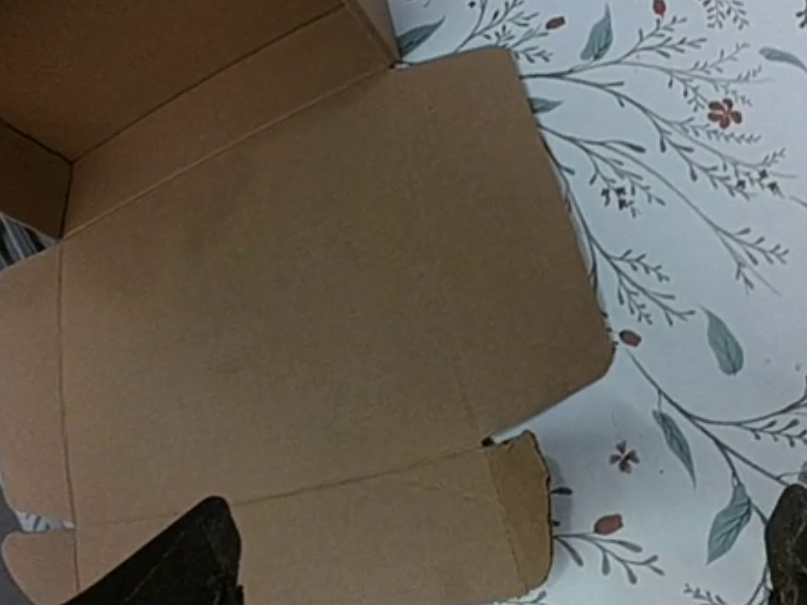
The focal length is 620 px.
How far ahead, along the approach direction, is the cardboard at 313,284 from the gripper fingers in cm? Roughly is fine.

17

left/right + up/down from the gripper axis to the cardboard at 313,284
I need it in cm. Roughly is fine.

8 left, 5 down

